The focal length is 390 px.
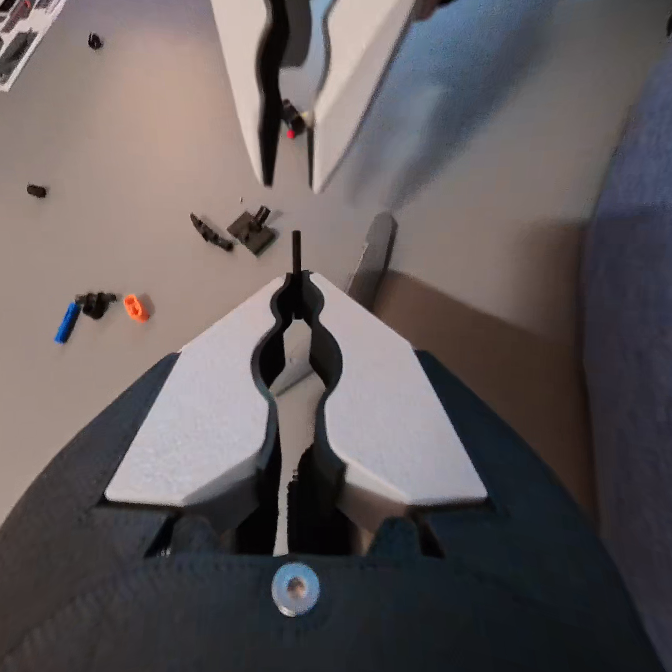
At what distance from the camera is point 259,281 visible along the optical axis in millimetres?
207

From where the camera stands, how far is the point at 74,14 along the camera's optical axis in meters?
0.29

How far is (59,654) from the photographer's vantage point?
0.140 ft

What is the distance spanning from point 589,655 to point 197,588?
4.6 centimetres

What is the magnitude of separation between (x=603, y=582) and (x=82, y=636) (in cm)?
6.7

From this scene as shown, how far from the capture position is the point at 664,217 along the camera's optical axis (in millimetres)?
137

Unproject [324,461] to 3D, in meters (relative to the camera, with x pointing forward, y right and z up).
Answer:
(0.074, -0.003, -0.023)

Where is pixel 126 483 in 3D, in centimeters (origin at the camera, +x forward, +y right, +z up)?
(6.4, -3.6, -2.5)

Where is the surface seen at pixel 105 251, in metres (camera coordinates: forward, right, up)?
(0.221, -0.141, 0.051)

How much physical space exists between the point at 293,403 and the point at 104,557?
5.26 inches

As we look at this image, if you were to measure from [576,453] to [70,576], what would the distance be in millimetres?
180

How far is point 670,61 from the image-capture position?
156 millimetres

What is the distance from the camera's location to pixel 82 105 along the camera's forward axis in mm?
257

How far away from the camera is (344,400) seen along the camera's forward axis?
0.08 metres

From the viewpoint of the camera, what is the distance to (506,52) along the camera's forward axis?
233 mm

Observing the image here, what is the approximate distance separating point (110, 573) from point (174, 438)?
25 mm

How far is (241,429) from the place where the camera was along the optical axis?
74 millimetres
